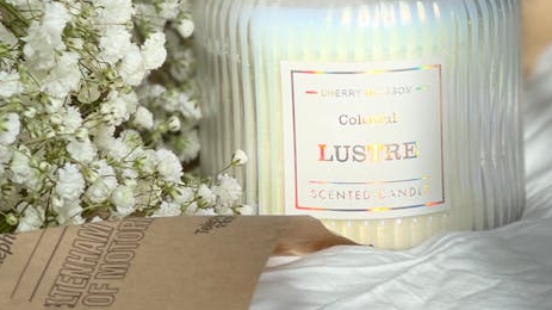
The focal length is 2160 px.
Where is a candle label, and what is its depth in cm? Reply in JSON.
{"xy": [363, 138], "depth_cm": 59.6}
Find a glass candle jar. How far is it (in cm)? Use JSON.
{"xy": [363, 48], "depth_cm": 59.6}
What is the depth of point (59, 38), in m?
0.578
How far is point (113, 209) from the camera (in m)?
0.597
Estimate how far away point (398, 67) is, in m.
0.595
